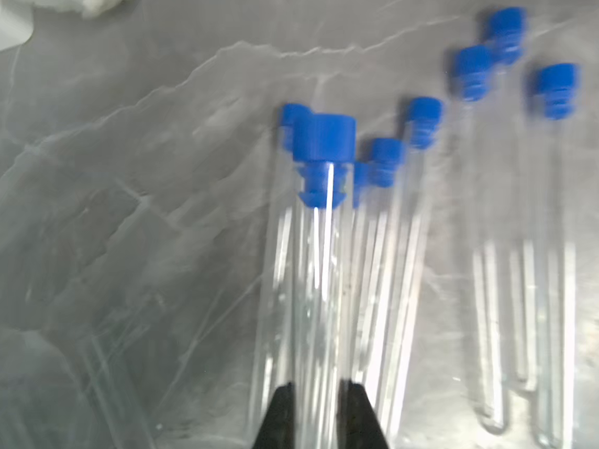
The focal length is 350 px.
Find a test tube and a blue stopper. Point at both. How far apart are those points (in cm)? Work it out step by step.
Test tube: at (330, 368), depth ≈ 17.2 cm
Blue stopper: at (474, 60), depth ≈ 16.4 cm
Gap across the image ≈ 15.3 cm
Depth gap = 17.2 − 16.4 = 0.8 cm
Distance = √(gap across the image² + depth gap²) = √(15.3² + 0.8²) = 15.3 cm
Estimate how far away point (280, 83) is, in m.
0.187
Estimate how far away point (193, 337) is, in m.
0.185
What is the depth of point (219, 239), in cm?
18.7
